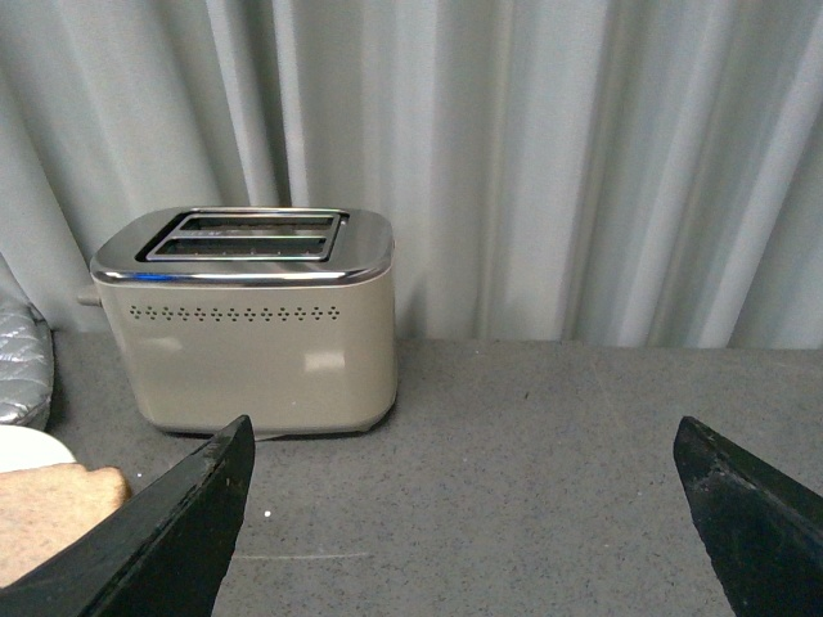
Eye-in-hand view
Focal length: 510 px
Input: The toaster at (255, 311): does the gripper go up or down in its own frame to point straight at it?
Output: Down
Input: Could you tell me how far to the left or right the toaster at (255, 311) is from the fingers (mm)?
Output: 133 millimetres to the left
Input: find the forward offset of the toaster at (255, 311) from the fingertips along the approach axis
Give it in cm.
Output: Approximately 27.6 centimetres
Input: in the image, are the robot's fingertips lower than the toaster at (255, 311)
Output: Yes
